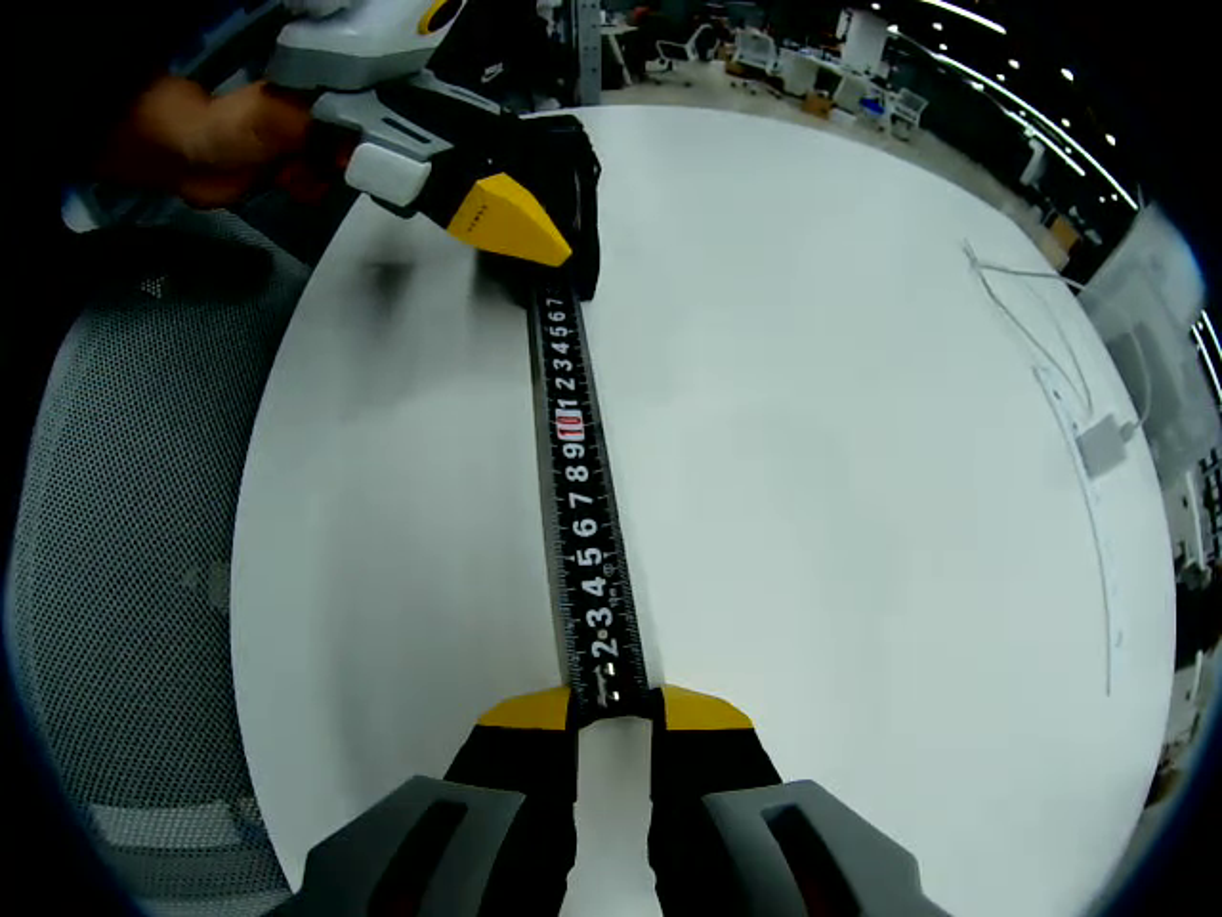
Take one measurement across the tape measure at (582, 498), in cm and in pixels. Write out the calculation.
True size ≈ 2.1 cm
Edge pixels: (546, 504), (613, 493)
Apparent size = √((613 − 546)² + (504 − 493)²) = 68 px
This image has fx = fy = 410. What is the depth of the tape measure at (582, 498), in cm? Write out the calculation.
Distance = focal length × true size / apparent size = 410 × 2.1 / 68 = 12.7 cm
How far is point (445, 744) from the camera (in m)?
0.115
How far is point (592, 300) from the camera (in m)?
0.176
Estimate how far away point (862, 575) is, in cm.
13.4
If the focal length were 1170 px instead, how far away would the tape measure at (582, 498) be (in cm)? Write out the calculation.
Distance = focal length × true size / apparent size = 1170 × 2.1 / 68 = 36.1 cm
